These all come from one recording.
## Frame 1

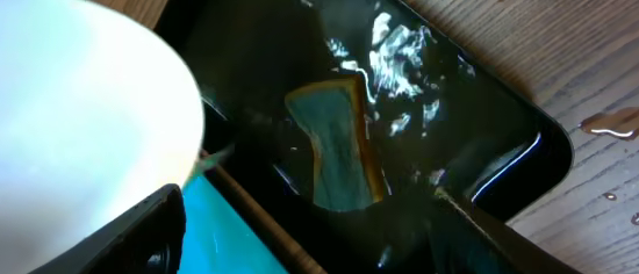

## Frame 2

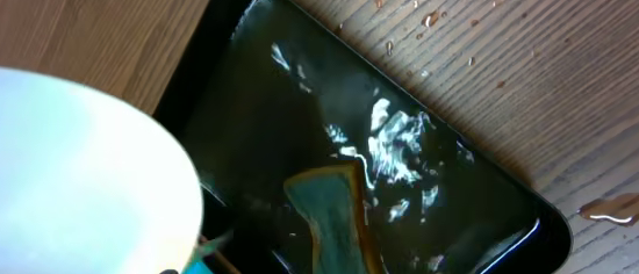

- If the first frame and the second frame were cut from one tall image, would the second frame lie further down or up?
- up
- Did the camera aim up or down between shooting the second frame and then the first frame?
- down
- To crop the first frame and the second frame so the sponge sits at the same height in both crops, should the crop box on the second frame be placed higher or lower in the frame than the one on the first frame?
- lower
